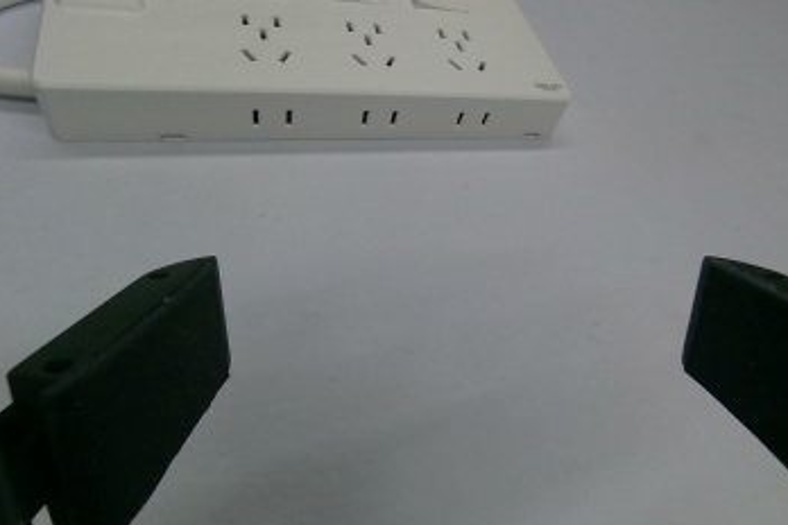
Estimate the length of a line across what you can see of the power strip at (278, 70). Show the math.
Physical size ≈ 20.8 cm
Endpoints: (35, 70), (555, 70)
Apparent size = 555 - 35 = 520 px
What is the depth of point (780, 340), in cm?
7.7
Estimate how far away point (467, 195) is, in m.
0.212
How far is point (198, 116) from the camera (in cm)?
18.3
